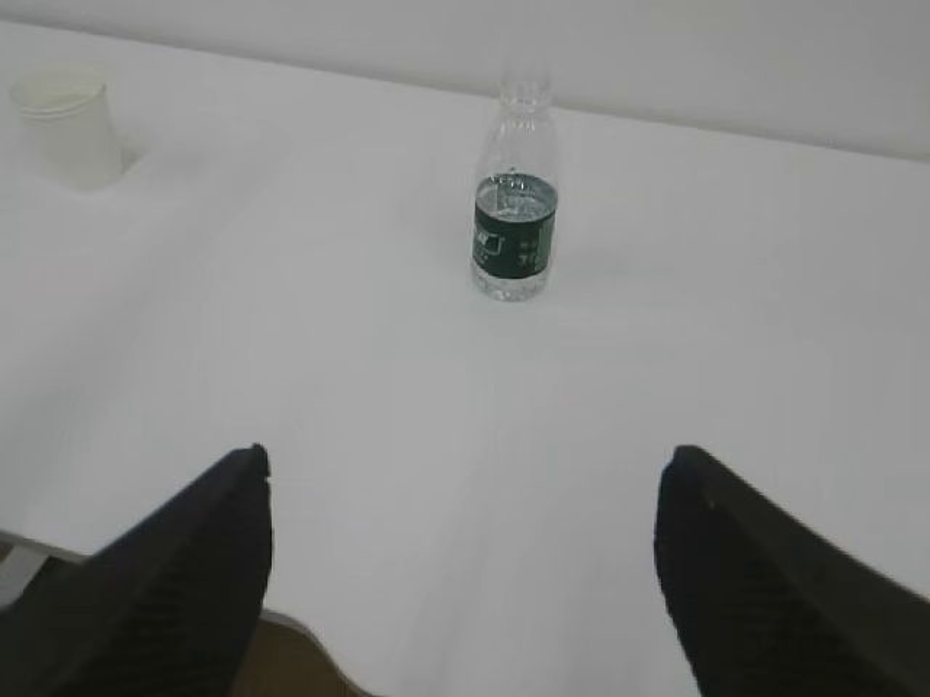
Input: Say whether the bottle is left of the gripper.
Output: No
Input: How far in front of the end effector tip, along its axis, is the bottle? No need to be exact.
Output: 37 cm
